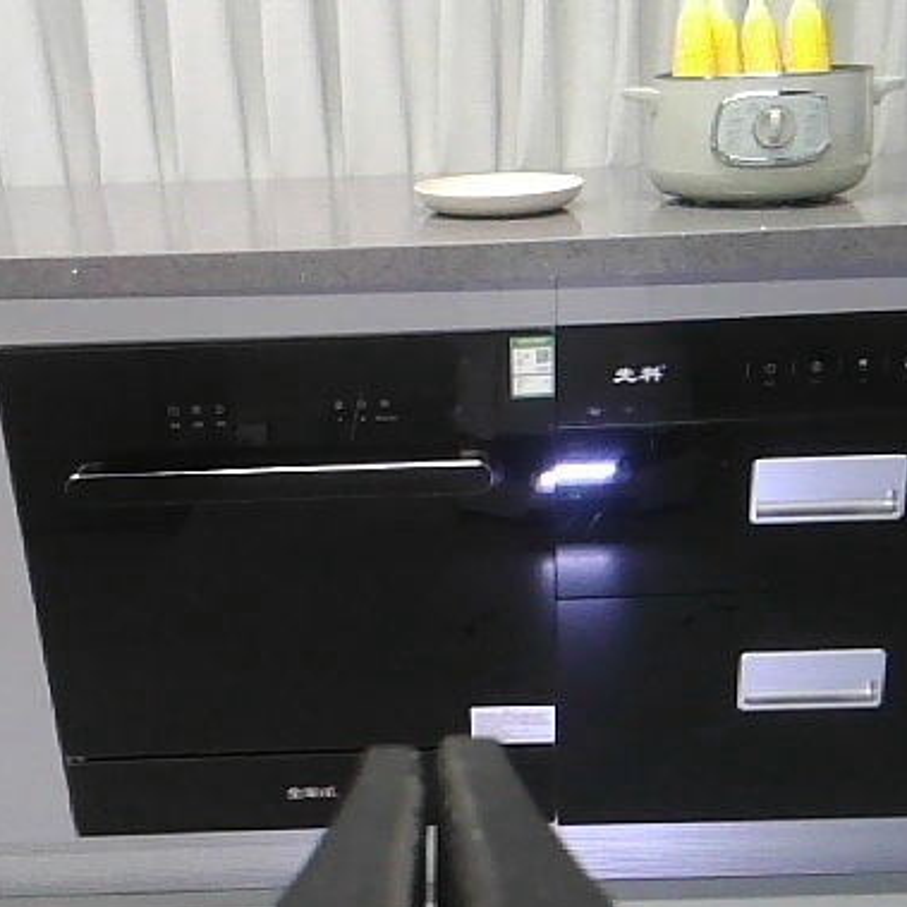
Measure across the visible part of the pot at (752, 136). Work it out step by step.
True size ≈ 23.1 cm
Opposite edges: (647, 142), (869, 130)
Size in the image = sqrt((869 - 647)^2 + (142 - 130)^2) = 222 px
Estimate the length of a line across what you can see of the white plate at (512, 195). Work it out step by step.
True size ≈ 17.0 cm
Opposite edges: (419, 195), (575, 195)
Size in the image = 575 - 419 = 156 px
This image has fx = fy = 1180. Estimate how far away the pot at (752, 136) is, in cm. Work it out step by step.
Distance = focal length * true size / size in the image = 1180 * 23.1 / 222 = 122.8 cm
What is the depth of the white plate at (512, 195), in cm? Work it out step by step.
Distance = focal length * true size / size in the image = 1180 * 17.0 / 156 = 128.6 cm
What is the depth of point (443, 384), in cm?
122.6
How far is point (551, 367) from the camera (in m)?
1.219
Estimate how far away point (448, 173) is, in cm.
174.3
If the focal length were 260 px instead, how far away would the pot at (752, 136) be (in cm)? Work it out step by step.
Distance = focal length * true size / size in the image = 260 * 23.1 / 222 = 27.1 cm
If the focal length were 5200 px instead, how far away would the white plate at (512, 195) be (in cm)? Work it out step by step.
Distance = focal length * true size / size in the image = 5200 * 17.0 / 156 = 566.7 cm
